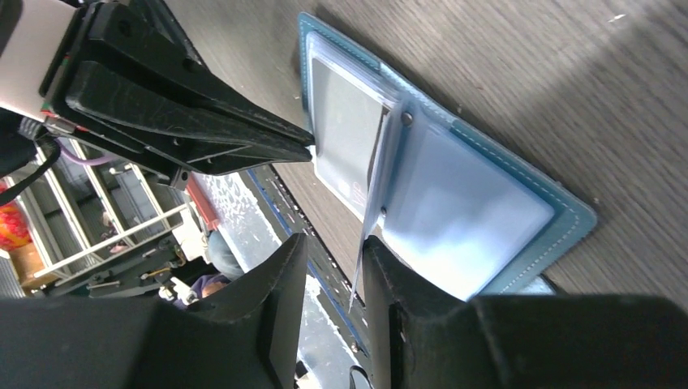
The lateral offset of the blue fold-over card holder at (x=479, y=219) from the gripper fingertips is 59 mm right.
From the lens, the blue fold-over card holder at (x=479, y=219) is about 142 mm away.
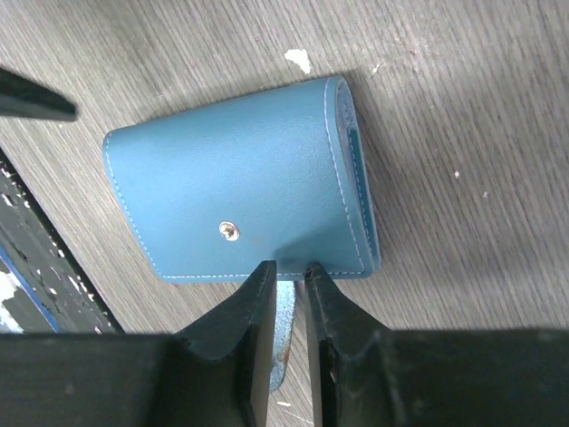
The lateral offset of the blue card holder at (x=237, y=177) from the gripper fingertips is 18 mm left.
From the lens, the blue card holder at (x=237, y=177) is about 141 mm away.
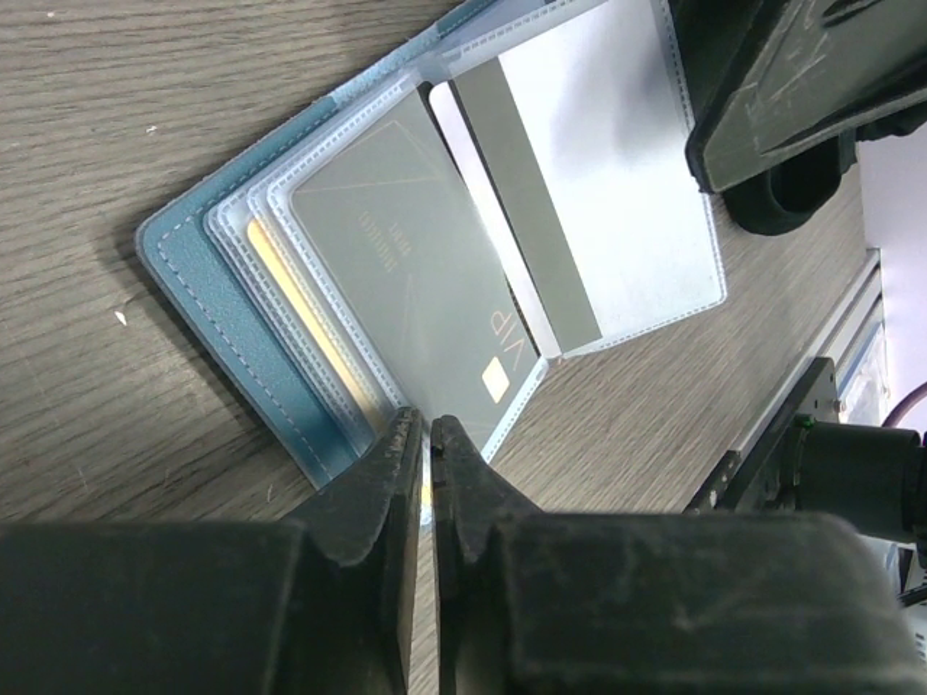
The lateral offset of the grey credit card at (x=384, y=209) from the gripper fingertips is 8 mm left.
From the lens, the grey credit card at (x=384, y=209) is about 139 mm away.
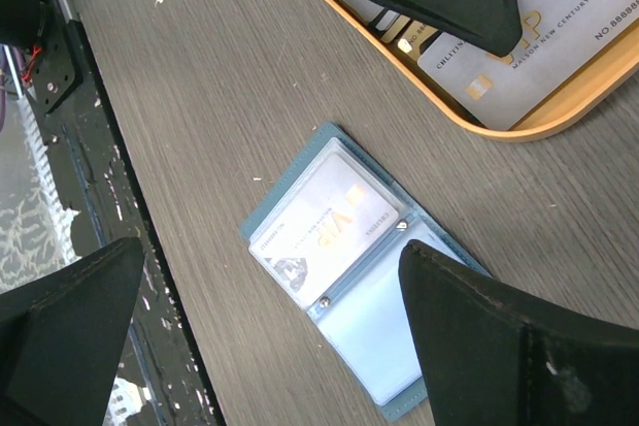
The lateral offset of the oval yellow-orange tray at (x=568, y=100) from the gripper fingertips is 146 mm right.
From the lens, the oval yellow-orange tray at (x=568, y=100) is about 216 mm away.
